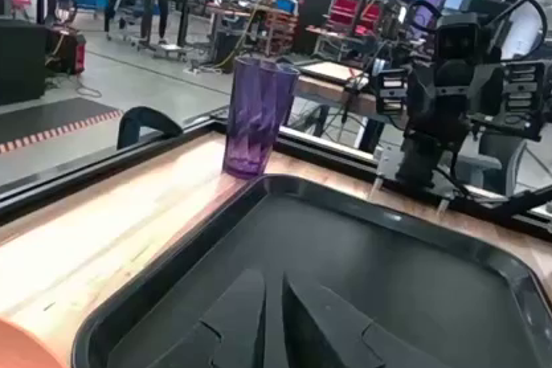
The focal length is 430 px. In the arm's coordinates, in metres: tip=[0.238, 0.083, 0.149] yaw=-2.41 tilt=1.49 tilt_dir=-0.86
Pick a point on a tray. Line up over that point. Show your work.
Tray: at (452, 295)
Going straight down, the gripper lands: below the image
Gap right in the image ~ 0.251 m
Gap up in the image ~ 0.284 m
Image right, in the arm's axes = (cos(yaw), sin(yaw)) = (cos(-2.41), sin(-2.41)) = (-0.744, -0.668)
Image up, in the arm's axes = (-sin(yaw), cos(yaw)) = (0.668, -0.744)
Move = gap right * image right + gap up * image up = 0.251 * (-0.744, -0.668) + 0.284 * (0.668, -0.744) = (0.003, -0.379) m
New position = tip + move = (0.238, 0.083) + (0.003, -0.379) = (0.241, -0.296) m
Length of the move = sqrt(0.003**2 + (-0.379)**2) = 0.379 m
Already lined up (within 0.02 m)? 0.379 >= 0.02, so no
